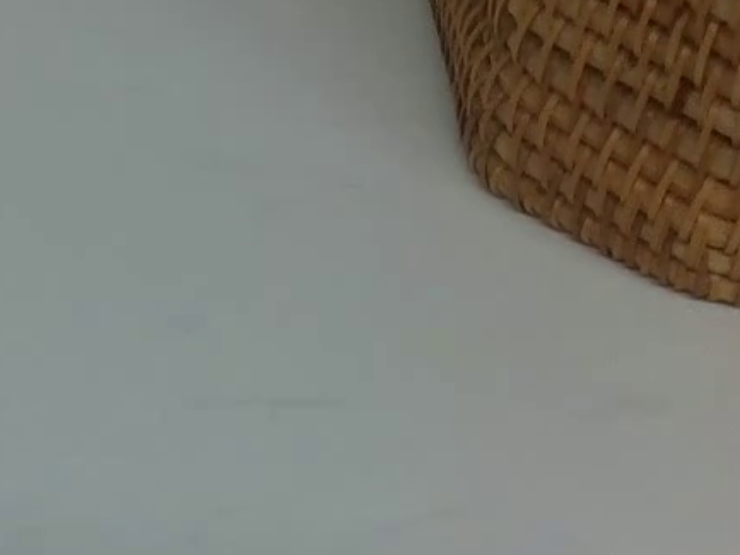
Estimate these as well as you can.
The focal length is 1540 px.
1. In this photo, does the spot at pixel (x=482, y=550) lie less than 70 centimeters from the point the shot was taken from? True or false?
True
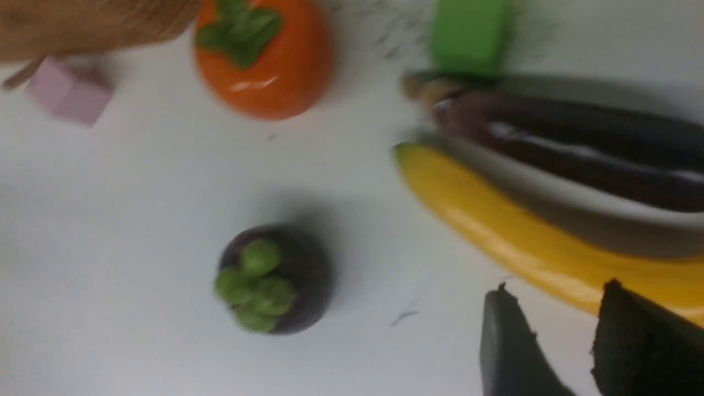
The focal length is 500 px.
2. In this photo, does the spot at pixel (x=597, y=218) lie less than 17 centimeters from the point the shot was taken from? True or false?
False
